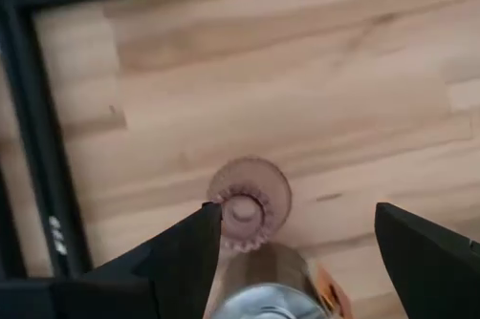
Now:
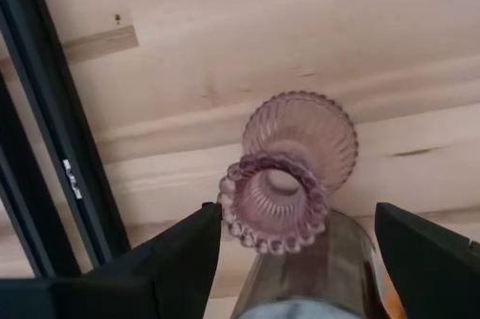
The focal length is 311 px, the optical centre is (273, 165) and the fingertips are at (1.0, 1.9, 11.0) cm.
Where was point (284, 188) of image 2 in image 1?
[243, 216]
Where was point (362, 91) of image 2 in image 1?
[293, 156]
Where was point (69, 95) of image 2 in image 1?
[62, 165]
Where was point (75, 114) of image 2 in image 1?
[65, 180]
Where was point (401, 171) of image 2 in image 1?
[322, 211]
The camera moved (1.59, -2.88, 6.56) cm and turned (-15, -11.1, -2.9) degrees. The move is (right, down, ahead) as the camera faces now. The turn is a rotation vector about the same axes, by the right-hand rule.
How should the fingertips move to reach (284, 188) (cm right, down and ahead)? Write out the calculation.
In image 1: (243, 216)
Lens distortion: small
Without the rotation = (243, 216) rotated by (15, 11.1, 2.9) degrees = (303, 134)
Disparity in y = 134 - 188 = -54 px
Pixels from centre = 134 - 165 = -31 px
Depth = (focal length × move down - pixels from centre × move ahead) / disparity = (311 × (-2.88) - (-31) × 6.56) / (-54) = (-895.68 - (-203.36)) / (-54) = -692.32 / (-54) = 12.8 cm
Right of the camera = (x - centre x) × depth / focal length = (284 - 273) × 12.8 / 311 = 0.5 cm
Down from the camera = (y - centre y) × depth / focal length = (188 - 165) × 12.8 / 311 = 0.9 cm
Offset = (right, down, depth) - fingertips = (0.5, 0.9, 12.8) - (1.0, 1.9, 11.0) = (-0.5, -1.0, 1.8) cm
Would the fingertips close on that exact spot? no
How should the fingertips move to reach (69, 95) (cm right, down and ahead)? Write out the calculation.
In image 1: (62, 165)
Lens distortion: small
Without the rotation = (62, 165) rotated by (15, 11.1, 2.9) degrees = (137, 77)
Disparity in x = 137 - 69 = 68 px
Pixels from centre = 137 - 273 = -136 px
Depth = (focal length × move right - pixels from centre × move ahead) / disparity = (311 × 1.59 - (-136) × 6.56) / 68 = (494.49 - (-892.16)) / 68 = 1386.65 / 68 = 20.4 cm
Right of the camera ≈ -13.6 cm
Down from the camera ≈ -4.7 cm
Offset = (right, down, depth) - fingertips = (-13.6, -4.7, 20.4) - (1.0, 1.9, 11.0) = (-14.6, -6.6, 9.4) cm
Would the fingertips close on that exact spot? no
